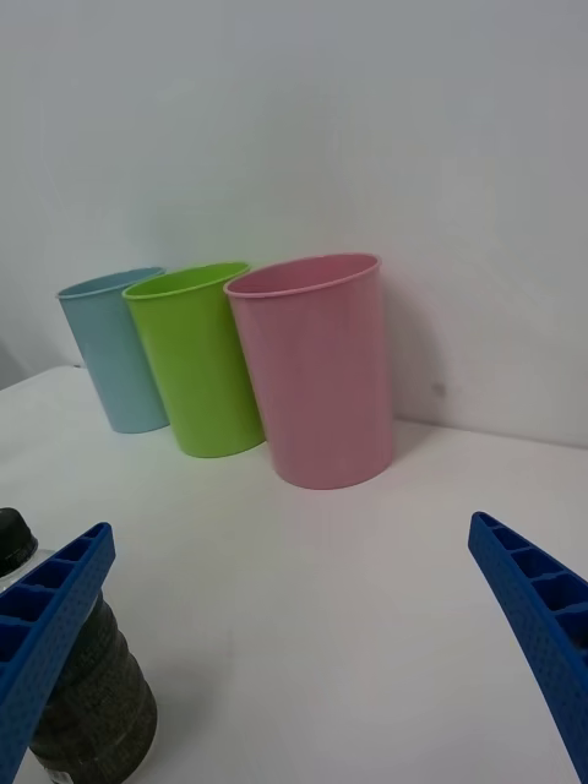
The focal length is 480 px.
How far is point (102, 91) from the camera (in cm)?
69.1
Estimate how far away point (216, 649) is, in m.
0.36
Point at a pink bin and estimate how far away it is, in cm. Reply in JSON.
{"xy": [315, 352], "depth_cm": 45.6}
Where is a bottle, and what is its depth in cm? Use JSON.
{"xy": [101, 714], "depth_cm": 27.0}
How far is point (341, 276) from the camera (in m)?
0.56
